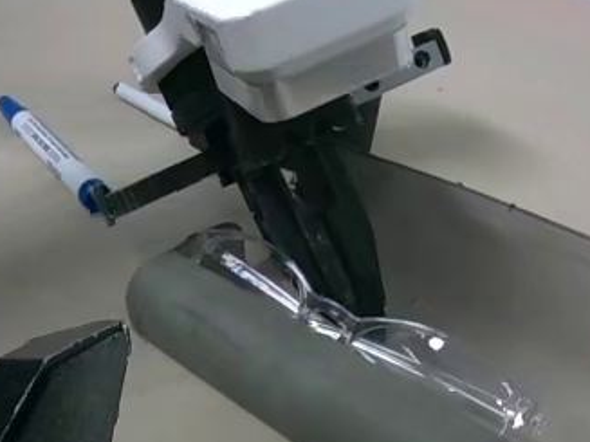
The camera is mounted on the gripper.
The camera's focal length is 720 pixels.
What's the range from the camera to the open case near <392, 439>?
The depth is 18.0cm.
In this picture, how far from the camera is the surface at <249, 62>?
The camera is 15.8cm from the surface at <249, 62>.
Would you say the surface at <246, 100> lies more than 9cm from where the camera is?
Yes.
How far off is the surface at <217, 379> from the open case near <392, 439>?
Somewhere around 6.0cm.
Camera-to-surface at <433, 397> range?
The surface at <433, 397> sits about 18.9cm away.
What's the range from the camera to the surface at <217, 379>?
It's 21.4cm away.
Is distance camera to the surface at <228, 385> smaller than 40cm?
Yes.
